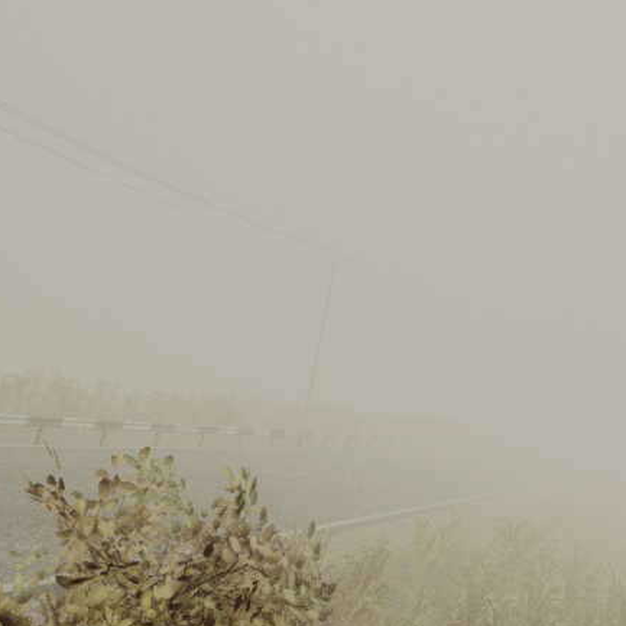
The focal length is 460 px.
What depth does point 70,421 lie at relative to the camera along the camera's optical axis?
14.7 m

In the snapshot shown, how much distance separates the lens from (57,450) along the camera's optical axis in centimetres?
1379

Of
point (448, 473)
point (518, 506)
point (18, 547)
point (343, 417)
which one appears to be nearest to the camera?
point (18, 547)

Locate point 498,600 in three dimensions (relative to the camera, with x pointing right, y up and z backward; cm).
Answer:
(354, -553, -819)

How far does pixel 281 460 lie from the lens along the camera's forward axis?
18648 millimetres

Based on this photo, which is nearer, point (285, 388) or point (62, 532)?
point (62, 532)

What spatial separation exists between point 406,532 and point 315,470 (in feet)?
16.6

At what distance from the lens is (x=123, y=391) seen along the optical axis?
3146cm

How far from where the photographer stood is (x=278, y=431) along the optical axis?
21.3 meters

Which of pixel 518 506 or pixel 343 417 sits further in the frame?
pixel 343 417

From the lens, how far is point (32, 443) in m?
14.5

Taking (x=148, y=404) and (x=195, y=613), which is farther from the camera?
(x=148, y=404)

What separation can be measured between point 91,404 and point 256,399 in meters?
13.2

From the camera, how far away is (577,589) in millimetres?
9046

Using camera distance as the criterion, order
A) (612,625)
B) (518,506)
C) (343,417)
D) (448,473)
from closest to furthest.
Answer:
(612,625)
(518,506)
(448,473)
(343,417)

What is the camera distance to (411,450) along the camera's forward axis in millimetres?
30392

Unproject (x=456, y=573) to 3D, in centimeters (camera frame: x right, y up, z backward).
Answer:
(375, -685, -1132)
